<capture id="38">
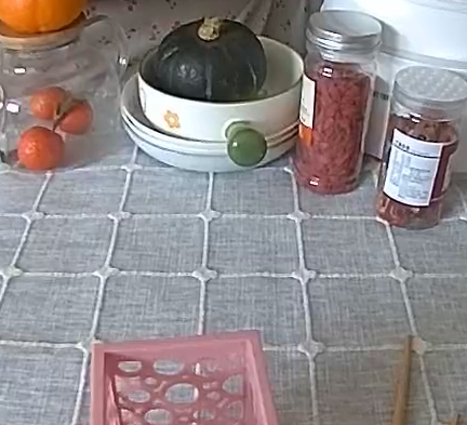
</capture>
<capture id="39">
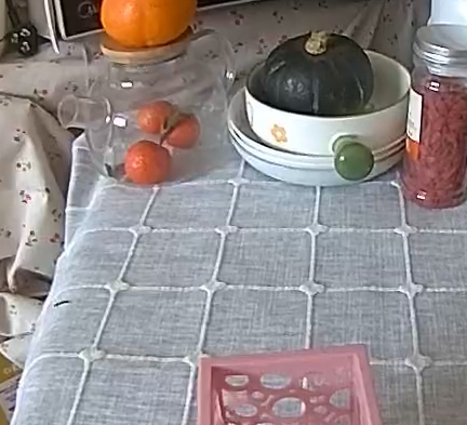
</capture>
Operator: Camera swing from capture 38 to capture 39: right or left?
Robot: left
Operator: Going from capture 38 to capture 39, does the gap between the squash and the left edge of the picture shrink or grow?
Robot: grow
